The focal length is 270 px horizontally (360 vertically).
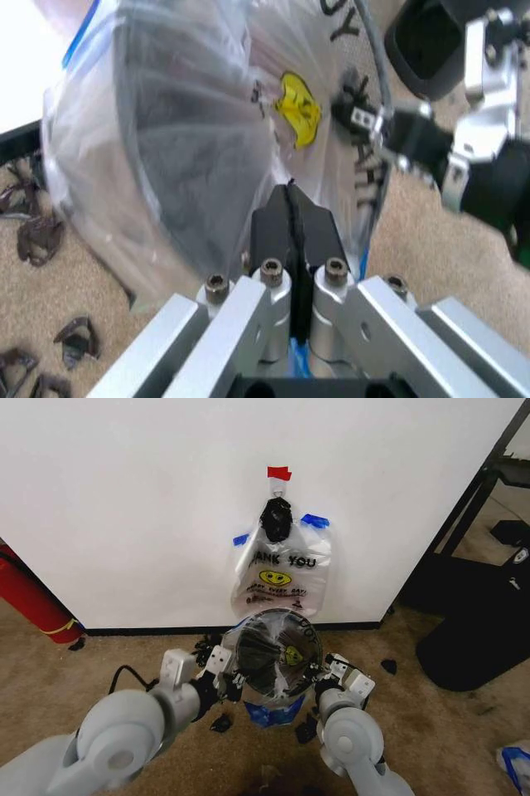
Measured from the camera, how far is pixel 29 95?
1.350 feet

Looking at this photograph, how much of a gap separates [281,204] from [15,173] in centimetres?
56.2

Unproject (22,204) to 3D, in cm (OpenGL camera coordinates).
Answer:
(-41.6, -0.4, -45.7)

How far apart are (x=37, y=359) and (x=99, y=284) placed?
0.361 ft

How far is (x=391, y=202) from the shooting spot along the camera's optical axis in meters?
0.653

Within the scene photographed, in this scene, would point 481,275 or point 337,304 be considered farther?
point 481,275

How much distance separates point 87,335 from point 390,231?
24.63 inches

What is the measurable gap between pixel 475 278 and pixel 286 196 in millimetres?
723

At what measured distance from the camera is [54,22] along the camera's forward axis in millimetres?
329

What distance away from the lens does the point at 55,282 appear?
0.441 m

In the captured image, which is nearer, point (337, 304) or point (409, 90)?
point (337, 304)

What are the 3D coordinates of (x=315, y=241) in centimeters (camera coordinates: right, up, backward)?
(2.0, -1.2, -10.3)

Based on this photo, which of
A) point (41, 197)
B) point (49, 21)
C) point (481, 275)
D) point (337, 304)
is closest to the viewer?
point (337, 304)

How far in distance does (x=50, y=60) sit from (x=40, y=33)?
36mm

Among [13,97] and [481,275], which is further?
[481,275]

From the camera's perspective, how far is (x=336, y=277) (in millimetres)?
87

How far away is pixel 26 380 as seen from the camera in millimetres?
395

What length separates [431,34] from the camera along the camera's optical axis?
700mm

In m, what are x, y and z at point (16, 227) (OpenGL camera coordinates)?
(-0.416, -0.033, -0.447)

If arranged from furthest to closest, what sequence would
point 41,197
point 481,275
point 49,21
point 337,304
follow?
point 481,275 → point 41,197 → point 49,21 → point 337,304

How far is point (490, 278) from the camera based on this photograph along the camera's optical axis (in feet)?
2.123

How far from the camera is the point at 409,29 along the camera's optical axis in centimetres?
74.3

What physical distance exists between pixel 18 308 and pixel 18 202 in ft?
0.441
